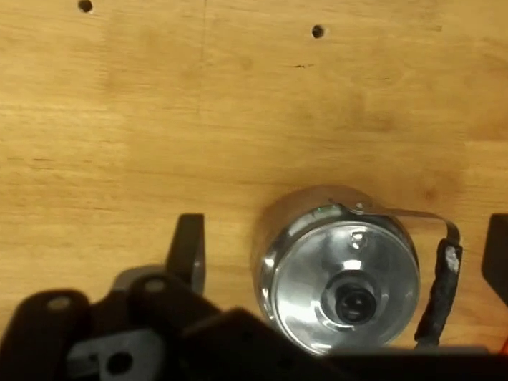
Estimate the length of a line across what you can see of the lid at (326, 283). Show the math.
True size ≈ 9.5 cm
Edge pixels: (271, 289), (418, 275)
Size in pixels = √((418 − 271)² + (289 − 275)²) = 148 px
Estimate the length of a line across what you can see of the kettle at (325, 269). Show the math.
True size ≈ 13.5 cm
Edge pixels: (252, 269), (458, 269)
Size in pixels = 458 − 252 = 206 px
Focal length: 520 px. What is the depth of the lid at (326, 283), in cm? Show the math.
Distance from the camera = focal length × true size ÷ size in pixels = 520 × 9.5 ÷ 148 = 33.4 cm
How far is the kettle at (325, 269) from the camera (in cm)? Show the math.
Distance from the camera = focal length × true size ÷ size in pixels = 520 × 13.5 ÷ 206 = 34.1 cm
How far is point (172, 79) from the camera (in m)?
0.37
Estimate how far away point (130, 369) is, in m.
0.11
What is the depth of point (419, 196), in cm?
40.1
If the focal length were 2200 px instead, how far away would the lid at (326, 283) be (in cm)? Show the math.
Distance from the camera = focal length × true size ÷ size in pixels = 2200 × 9.5 ÷ 148 = 141.2 cm
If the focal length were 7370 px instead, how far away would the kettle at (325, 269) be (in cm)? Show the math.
Distance from the camera = focal length × true size ÷ size in pixels = 7370 × 13.5 ÷ 206 = 483.0 cm
